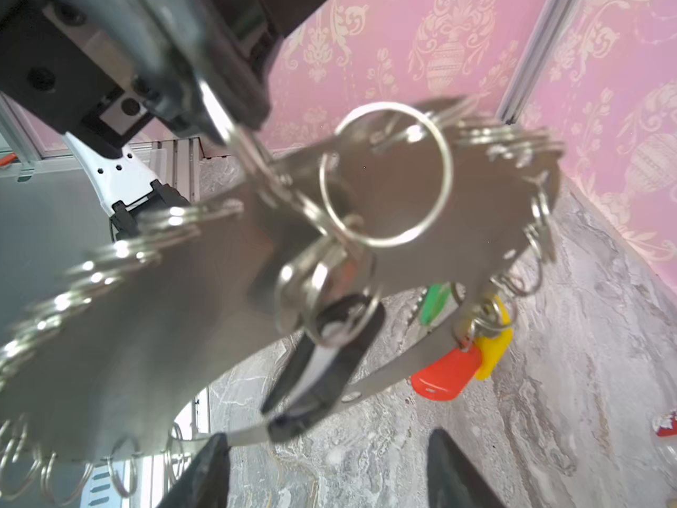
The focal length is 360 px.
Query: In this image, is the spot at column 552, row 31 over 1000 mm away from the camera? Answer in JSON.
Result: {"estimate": false}
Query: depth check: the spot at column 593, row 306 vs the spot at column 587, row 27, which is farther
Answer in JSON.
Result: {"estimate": "spot at column 587, row 27"}
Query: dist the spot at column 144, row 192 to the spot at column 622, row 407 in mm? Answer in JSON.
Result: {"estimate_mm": 644}
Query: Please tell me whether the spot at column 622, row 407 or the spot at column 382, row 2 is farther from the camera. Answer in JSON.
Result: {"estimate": "spot at column 382, row 2"}
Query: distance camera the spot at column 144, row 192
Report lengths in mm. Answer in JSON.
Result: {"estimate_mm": 403}
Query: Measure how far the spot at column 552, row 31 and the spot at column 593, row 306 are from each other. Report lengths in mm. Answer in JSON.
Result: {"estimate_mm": 532}
